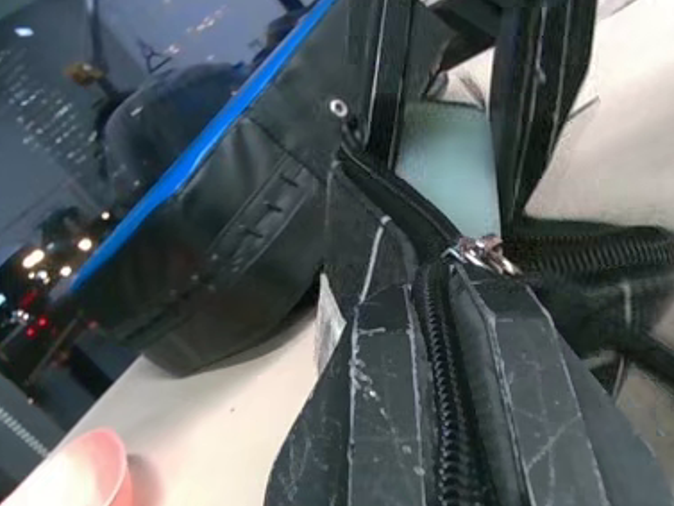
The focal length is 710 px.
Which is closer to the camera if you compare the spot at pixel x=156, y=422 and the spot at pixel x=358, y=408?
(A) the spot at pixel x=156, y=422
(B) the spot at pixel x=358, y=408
B
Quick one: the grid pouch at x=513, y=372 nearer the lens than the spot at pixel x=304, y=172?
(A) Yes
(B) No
A
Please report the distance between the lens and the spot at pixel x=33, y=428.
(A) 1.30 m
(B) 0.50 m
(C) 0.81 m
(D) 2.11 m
C
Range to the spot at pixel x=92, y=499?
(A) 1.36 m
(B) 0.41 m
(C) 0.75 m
B
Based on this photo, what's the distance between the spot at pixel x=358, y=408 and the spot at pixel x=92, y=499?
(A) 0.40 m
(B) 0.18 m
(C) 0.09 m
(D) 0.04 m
A
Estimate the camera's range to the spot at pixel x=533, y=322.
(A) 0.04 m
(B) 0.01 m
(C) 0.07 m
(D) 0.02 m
C
